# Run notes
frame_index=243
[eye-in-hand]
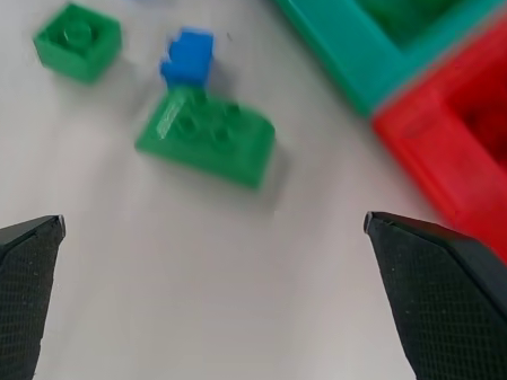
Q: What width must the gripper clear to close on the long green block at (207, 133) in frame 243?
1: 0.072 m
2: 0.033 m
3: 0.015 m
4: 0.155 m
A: 2
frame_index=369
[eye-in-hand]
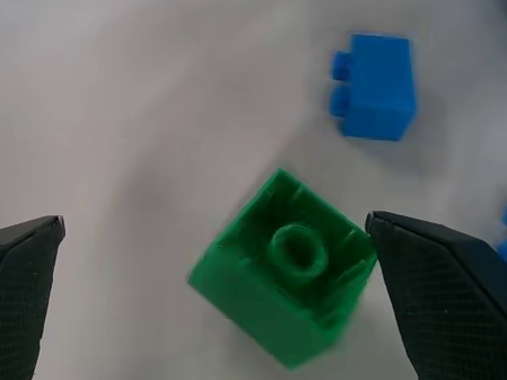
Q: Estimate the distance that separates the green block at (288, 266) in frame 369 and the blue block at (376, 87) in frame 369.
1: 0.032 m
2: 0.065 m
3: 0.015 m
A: 2
